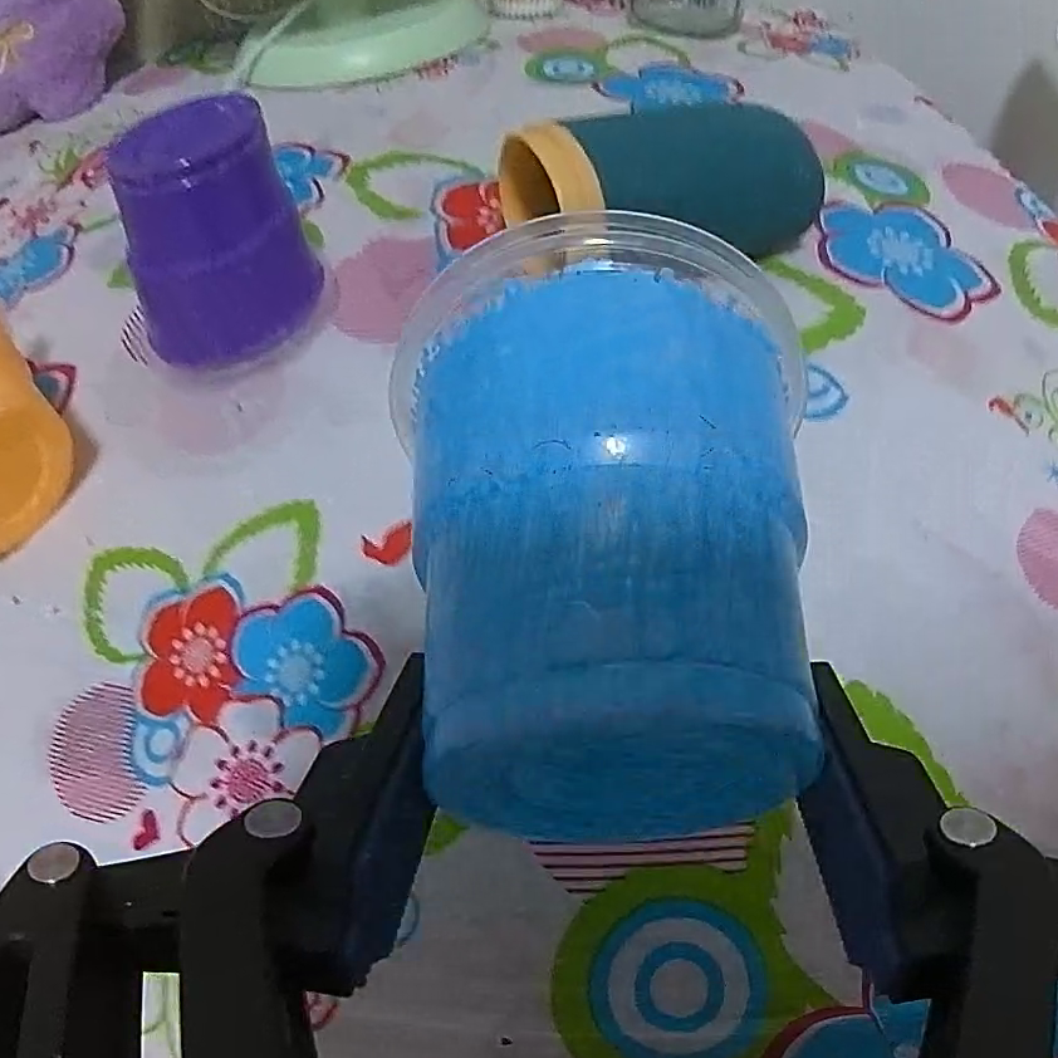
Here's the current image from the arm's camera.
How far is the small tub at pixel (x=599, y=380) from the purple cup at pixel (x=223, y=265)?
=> 16.9 cm
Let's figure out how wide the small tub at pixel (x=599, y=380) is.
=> 5.5 cm
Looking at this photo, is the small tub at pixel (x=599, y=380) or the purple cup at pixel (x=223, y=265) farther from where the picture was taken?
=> the purple cup
